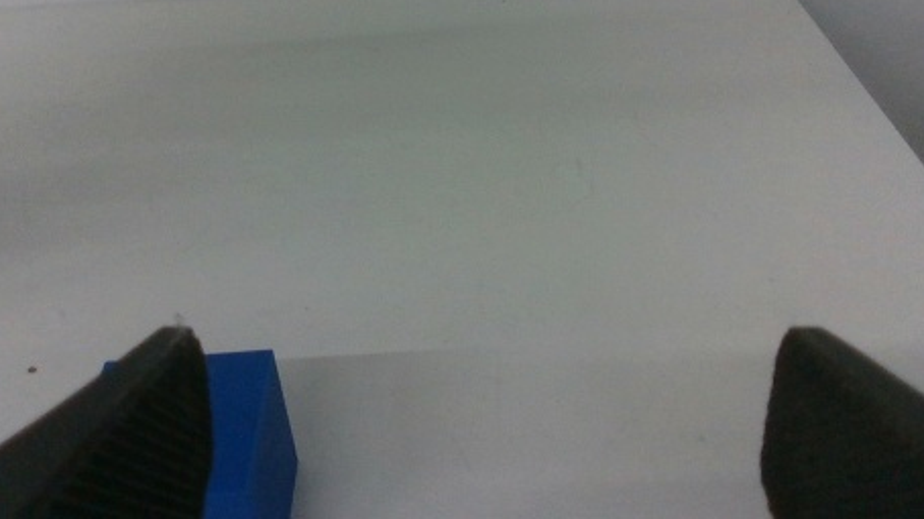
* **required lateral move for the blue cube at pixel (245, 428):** left
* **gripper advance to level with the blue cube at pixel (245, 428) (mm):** 110
